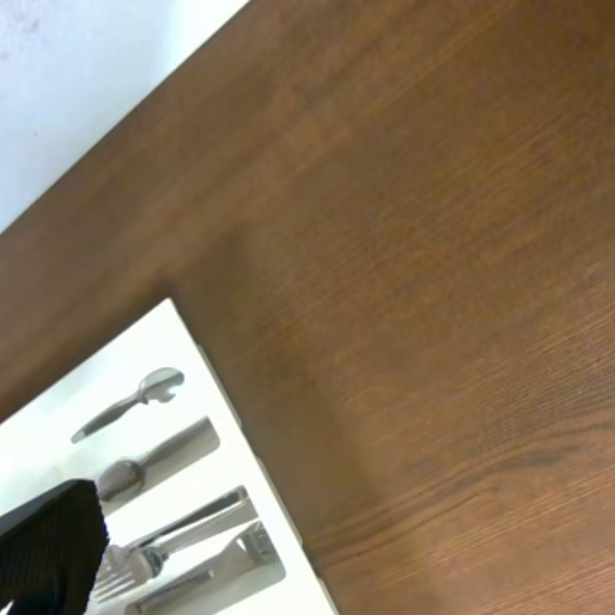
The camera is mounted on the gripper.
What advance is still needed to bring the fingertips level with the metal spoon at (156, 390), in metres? 0.321 m
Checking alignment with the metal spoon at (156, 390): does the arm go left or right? left
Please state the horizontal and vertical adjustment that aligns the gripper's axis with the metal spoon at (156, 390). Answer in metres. left: 0.176 m and down: 0.187 m
